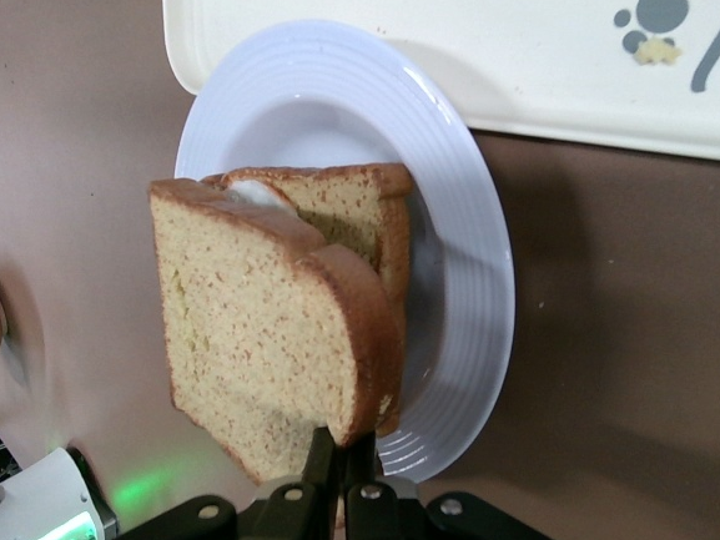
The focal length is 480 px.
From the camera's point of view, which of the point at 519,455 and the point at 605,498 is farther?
the point at 519,455

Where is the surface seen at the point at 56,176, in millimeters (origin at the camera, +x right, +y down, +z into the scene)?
(-304, -94, 492)

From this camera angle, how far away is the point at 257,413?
0.172m

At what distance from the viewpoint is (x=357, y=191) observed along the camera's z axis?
182 millimetres

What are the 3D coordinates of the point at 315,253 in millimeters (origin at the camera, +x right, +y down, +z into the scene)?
(-13, -5, 146)

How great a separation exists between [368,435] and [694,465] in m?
0.116

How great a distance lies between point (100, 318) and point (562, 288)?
18.30 inches

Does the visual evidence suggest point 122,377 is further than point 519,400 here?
Yes

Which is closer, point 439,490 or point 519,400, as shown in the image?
point 519,400

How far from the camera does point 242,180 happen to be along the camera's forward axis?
8.65 inches

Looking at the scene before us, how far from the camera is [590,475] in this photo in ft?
0.616

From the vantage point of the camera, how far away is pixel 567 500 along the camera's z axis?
0.197m

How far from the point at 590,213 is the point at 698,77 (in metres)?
0.051

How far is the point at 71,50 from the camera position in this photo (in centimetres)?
40.9

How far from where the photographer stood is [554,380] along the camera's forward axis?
190 millimetres

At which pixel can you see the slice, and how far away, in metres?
[268, 339], 0.159 metres

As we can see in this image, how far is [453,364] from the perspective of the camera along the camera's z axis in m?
0.184

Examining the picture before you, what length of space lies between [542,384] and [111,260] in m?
0.396
